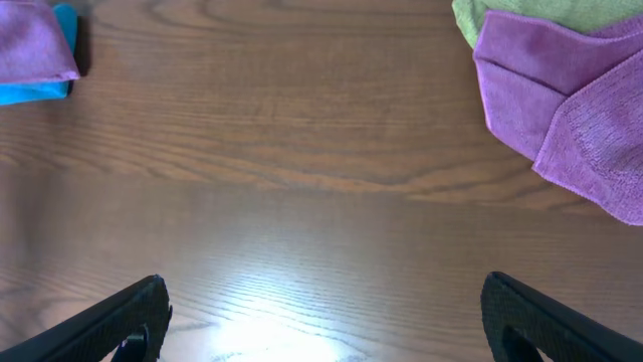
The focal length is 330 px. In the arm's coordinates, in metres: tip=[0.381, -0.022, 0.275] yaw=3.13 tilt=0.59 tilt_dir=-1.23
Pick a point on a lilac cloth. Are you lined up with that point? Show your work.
Lilac cloth: pixel (561, 76)
Going straight down, the gripper lands at: (375, 240)
Gap right in the image ≈ 0.186 m
Gap up in the image ≈ 0.165 m
Image right, in the arm's axes = (cos(yaw), sin(yaw)) = (cos(3.13), sin(3.13)) = (-1.000, 0.012)
Image up, in the arm's axes = (-sin(yaw), cos(yaw)) = (-0.012, -1.000)
Move = gap right × image right + gap up × image up = 0.186 × (-1.000, 0.012) + 0.165 × (-0.012, -1.000) = (-0.188, -0.163) m
Target = tip + move = (0.381, -0.022) + (-0.188, -0.163) = (0.193, -0.185) m
Distance to move = √((-0.188)² + (-0.163)²) = 0.249 m
Lined up (within 0.02 m)? 0.249 ≥ 0.02, so no
